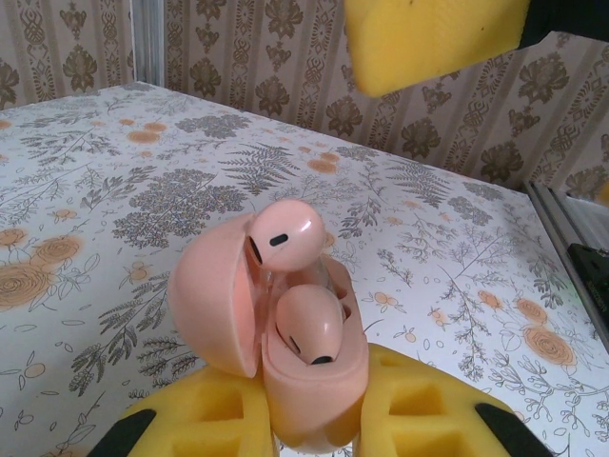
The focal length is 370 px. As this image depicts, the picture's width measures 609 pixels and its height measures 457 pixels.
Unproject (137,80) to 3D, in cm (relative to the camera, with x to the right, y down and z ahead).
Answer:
(-33.5, -29.3, 72.4)

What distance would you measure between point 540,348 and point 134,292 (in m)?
0.313

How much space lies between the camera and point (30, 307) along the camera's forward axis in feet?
0.767

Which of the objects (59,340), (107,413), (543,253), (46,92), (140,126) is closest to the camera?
(107,413)

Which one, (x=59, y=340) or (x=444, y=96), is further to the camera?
(x=444, y=96)

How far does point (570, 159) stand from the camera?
588 millimetres

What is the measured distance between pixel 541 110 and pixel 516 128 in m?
0.041

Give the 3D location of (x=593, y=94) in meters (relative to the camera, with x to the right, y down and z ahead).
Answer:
(0.420, -0.197, 0.539)

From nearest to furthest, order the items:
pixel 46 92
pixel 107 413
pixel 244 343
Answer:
pixel 244 343
pixel 107 413
pixel 46 92

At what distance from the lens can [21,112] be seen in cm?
47.1

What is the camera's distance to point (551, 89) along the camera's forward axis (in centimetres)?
55.1

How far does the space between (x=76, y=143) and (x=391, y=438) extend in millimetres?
488

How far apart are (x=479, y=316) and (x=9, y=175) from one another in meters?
0.448

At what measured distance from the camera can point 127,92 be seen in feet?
2.018

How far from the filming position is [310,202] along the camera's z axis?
422mm

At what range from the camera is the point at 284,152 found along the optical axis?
528mm

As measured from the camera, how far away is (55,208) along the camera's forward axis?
1.057 feet

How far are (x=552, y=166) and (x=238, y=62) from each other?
0.573m

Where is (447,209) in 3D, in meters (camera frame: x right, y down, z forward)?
(0.179, -0.025, 0.474)

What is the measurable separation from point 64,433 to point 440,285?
0.955 feet

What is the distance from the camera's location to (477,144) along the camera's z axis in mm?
620

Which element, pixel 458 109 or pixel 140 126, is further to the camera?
pixel 458 109

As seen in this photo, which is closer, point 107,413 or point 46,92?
point 107,413
